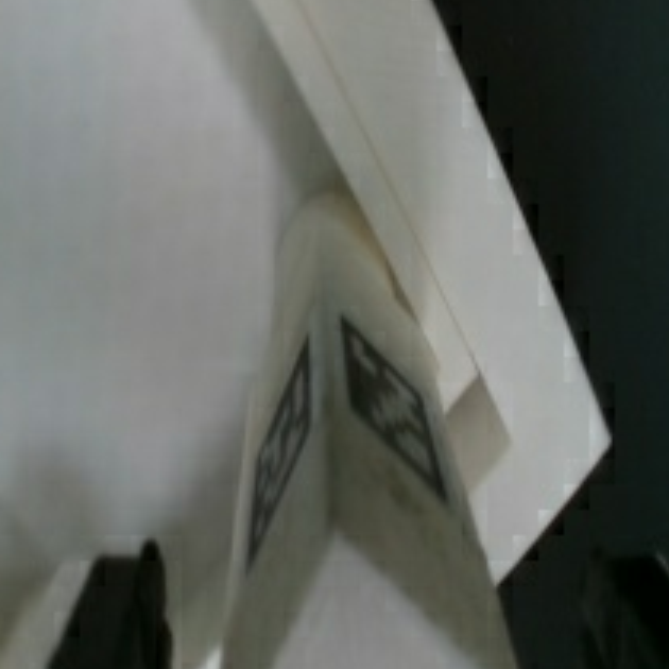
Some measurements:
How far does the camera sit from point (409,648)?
60 mm
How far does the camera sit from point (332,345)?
85 mm
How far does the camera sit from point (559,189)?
144 mm
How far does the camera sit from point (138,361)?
148 mm
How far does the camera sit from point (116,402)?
151 mm
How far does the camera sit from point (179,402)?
151 mm
